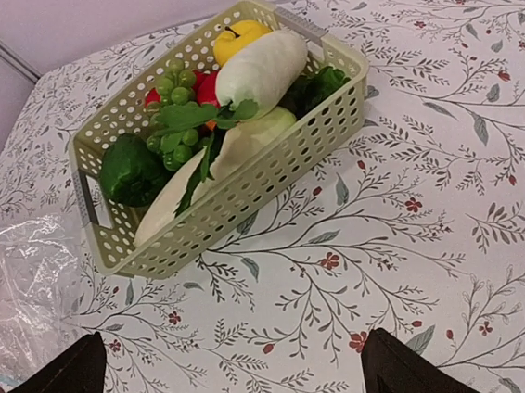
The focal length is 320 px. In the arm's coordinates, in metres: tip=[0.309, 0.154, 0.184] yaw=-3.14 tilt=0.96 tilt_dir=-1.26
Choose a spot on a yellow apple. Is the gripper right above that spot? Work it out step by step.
Yellow apple: at (243, 32)
Spot straight below the gripper: (318, 338)
Gap right in the picture: about -0.026 m
Gap up in the picture: about 0.311 m
Picture right, in the arm's axes = (cos(yaw), sin(yaw)) = (cos(-3.14), sin(-3.14)) = (-1.000, -0.002)
Picture up, in the arm's axes = (-sin(yaw), cos(yaw)) = (0.002, -1.000)
Move = gap right * picture right + gap up * picture up = -0.026 * (-1.000, -0.002) + 0.311 * (0.002, -1.000) = (0.027, -0.311) m
Goal = tip + move = (0.309, 0.154) + (0.027, -0.311) = (0.336, -0.157) m
Length of the move = sqrt(0.027^2 + (-0.311)^2) = 0.312 m
Lined up (within 0.02 m)? 0.312 >= 0.02, so no
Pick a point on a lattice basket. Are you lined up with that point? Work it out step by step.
Lattice basket: at (280, 164)
Spot straight below the gripper: (318, 338)
Gap right in the picture: about -0.010 m
Gap up in the picture: about 0.144 m
Picture right, in the arm's axes = (cos(yaw), sin(yaw)) = (cos(-3.14), sin(-3.14)) = (-1.000, -0.002)
Picture up, in the arm's axes = (-sin(yaw), cos(yaw)) = (0.002, -1.000)
Move = gap right * picture right + gap up * picture up = -0.010 * (-1.000, -0.002) + 0.144 * (0.002, -1.000) = (0.010, -0.144) m
Goal = tip + move = (0.309, 0.154) + (0.010, -0.144) = (0.319, 0.010) m
Length of the move = sqrt(0.010^2 + (-0.144)^2) = 0.144 m
Lined up (within 0.02 m)? 0.144 >= 0.02, so no
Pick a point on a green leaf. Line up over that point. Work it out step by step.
Green leaf: at (418, 343)
Spot straight below the gripper: (318, 338)
Gap right in the picture: about 0.084 m
Gap up in the picture: about -0.016 m
Picture right, in the arm's axes = (cos(yaw), sin(yaw)) = (cos(-3.14), sin(-3.14)) = (-1.000, -0.002)
Picture up, in the arm's axes = (-sin(yaw), cos(yaw)) = (0.002, -1.000)
Move = gap right * picture right + gap up * picture up = 0.084 * (-1.000, -0.002) + (-0.016) * (0.002, -1.000) = (-0.084, 0.016) m
Goal = tip + move = (0.309, 0.154) + (-0.084, 0.016) = (0.225, 0.170) m
Length of the move = sqrt((-0.084)^2 + 0.016^2) = 0.086 m
Lined up to begin with (within 0.02 m)? 0.086 >= 0.02, so no
